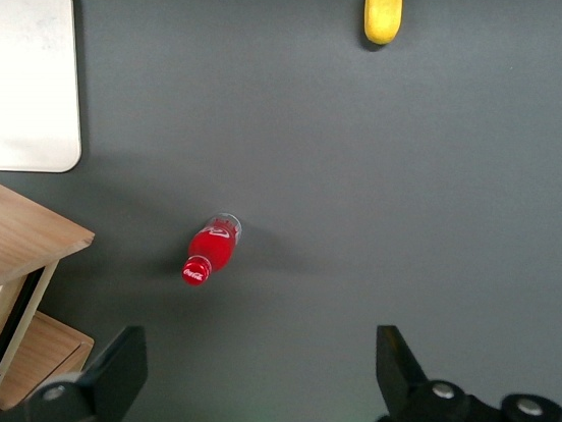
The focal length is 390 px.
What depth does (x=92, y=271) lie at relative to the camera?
2.044ft

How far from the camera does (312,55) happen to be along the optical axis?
0.554 m

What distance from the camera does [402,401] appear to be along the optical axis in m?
0.107

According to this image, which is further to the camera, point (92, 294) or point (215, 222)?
point (92, 294)

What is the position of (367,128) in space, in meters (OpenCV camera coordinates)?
(0.127, -0.121, 0.575)

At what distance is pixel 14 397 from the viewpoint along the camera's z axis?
491 millimetres

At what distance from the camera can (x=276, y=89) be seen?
0.564m

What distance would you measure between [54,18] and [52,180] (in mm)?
234

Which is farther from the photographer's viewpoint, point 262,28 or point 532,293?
point 532,293

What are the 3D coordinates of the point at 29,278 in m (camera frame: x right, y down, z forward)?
(-0.244, 0.066, 0.380)

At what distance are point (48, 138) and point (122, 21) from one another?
0.670 feet

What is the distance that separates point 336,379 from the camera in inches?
25.90

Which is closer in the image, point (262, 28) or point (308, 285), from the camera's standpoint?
point (262, 28)

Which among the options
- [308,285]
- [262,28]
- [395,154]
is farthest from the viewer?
[308,285]

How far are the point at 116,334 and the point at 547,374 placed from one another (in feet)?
2.351

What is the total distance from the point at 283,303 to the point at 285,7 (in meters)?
0.442

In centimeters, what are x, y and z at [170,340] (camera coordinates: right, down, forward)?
(-18.0, 21.2, 64.6)

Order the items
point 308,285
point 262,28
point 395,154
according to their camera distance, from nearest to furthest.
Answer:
point 262,28, point 395,154, point 308,285

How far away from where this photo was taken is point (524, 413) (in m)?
0.088

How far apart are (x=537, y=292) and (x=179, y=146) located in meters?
0.606

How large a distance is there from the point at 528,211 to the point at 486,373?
0.913ft

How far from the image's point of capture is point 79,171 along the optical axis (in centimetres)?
59.0

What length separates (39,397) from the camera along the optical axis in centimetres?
9.7
